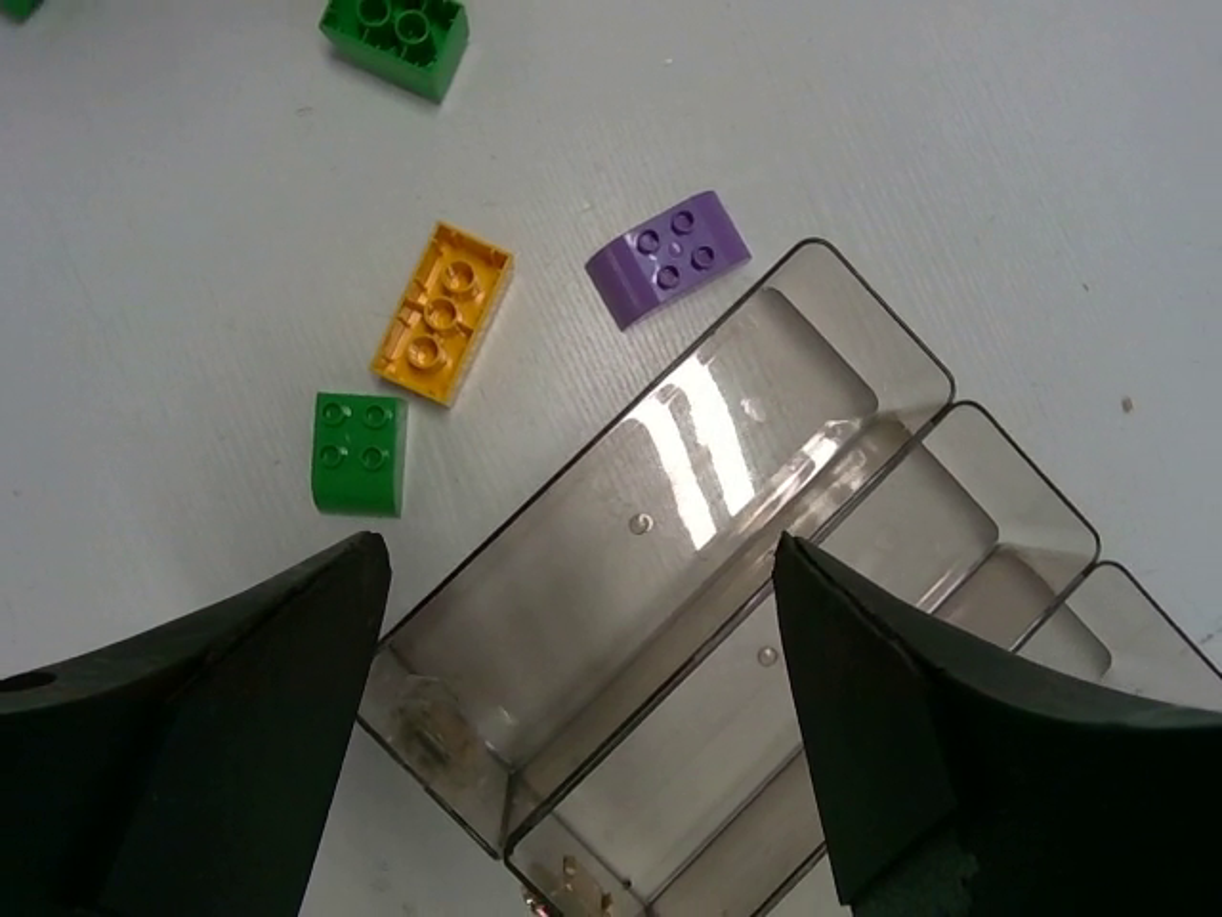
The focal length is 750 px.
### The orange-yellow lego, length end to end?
Around 6.5 centimeters, longest side.

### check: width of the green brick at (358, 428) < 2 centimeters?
no

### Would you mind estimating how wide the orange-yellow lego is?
It's about 3.4 centimeters across.

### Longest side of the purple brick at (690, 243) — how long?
6.0 centimeters.

